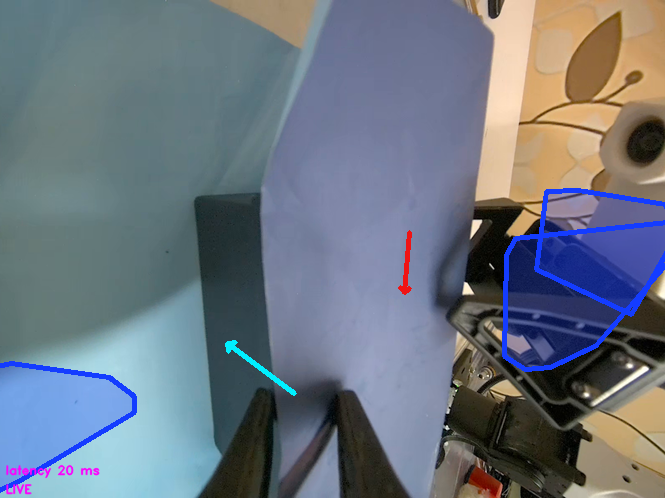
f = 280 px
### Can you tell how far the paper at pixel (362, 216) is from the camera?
The depth is 7.9 centimetres.

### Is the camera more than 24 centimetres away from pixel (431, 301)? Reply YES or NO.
NO

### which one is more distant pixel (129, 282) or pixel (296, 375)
Pixel (129, 282).

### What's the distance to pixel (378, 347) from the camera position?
I'd estimate 10.6 centimetres.

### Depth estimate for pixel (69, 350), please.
The camera is 9.1 centimetres from pixel (69, 350).

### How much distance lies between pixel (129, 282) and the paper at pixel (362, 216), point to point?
Estimated: 9.3 centimetres.

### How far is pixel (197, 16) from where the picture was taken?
10.5 centimetres, roughly.

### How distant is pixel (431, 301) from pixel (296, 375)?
It's about 8.0 centimetres.

